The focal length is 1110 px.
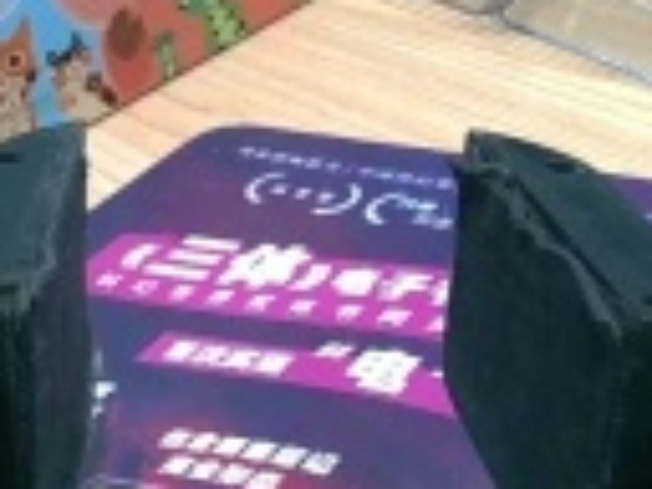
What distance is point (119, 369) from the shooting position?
0.21 meters

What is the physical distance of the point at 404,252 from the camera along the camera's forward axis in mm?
233

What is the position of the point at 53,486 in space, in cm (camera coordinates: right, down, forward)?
(-2.1, 1.8, 8.4)

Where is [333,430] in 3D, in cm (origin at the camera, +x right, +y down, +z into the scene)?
(0.1, 3.0, 18.6)

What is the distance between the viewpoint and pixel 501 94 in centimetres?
34.5

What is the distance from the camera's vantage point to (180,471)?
0.18m

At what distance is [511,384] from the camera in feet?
0.31

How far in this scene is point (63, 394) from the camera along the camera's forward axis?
86mm

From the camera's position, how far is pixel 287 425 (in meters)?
0.19

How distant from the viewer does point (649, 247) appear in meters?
0.09

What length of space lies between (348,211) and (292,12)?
14.3 centimetres

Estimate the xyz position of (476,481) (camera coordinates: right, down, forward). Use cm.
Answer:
(2.2, 3.6, 17.5)

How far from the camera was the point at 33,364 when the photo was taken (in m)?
0.08

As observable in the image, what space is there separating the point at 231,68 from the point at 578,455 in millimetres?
277
